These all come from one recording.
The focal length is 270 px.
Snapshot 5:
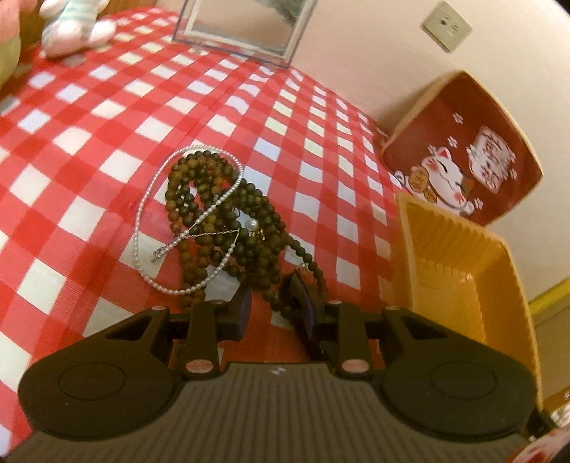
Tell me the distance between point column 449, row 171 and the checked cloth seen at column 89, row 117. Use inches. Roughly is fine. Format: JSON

{"answer_in": 19}

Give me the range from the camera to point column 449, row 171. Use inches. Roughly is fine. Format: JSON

{"answer_in": 14}

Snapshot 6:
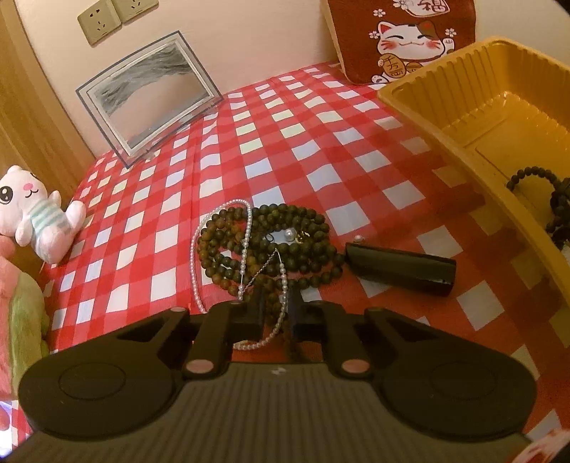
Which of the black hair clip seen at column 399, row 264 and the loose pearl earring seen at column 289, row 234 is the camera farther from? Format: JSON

{"answer": "loose pearl earring"}

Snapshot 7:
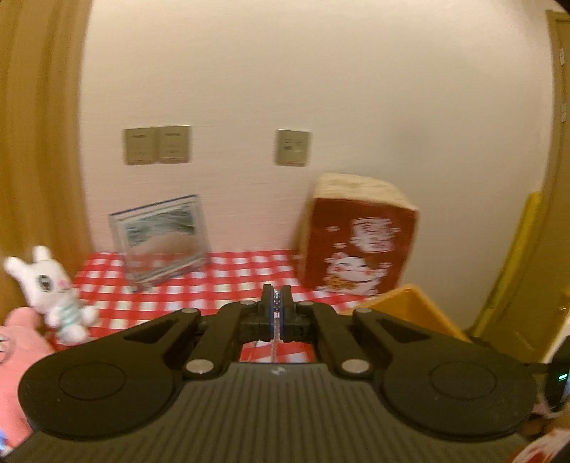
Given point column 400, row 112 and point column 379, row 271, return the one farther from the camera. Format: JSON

{"answer": "point column 400, row 112"}

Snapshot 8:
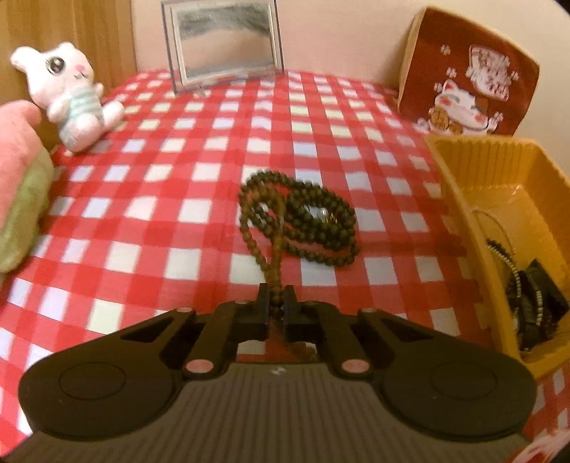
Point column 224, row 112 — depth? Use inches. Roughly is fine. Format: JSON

{"answer_in": 14}

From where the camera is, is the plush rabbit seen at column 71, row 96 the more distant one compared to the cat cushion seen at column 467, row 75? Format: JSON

{"answer": false}

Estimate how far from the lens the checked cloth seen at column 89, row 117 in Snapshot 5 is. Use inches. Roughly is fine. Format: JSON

{"answer_in": 7}

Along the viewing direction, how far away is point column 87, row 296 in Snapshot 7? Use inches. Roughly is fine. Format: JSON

{"answer_in": 18}

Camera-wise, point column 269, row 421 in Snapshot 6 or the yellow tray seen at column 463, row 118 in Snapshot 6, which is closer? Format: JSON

{"answer": "point column 269, row 421 in Snapshot 6"}

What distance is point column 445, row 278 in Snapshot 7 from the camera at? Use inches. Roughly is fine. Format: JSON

{"answer_in": 39}

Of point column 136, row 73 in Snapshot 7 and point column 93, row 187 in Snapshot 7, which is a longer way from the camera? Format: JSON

{"answer": "point column 93, row 187 in Snapshot 7"}

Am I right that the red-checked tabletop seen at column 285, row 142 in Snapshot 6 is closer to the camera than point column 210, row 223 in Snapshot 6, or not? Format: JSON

{"answer": false}

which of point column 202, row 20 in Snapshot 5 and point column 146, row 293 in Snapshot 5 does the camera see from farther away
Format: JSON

{"answer": "point column 202, row 20 in Snapshot 5"}

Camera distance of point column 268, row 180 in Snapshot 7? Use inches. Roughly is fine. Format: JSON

{"answer_in": 26}

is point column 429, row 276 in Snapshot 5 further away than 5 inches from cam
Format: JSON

{"answer": true}

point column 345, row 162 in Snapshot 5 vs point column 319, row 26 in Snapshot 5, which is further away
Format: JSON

{"answer": "point column 319, row 26 in Snapshot 5"}

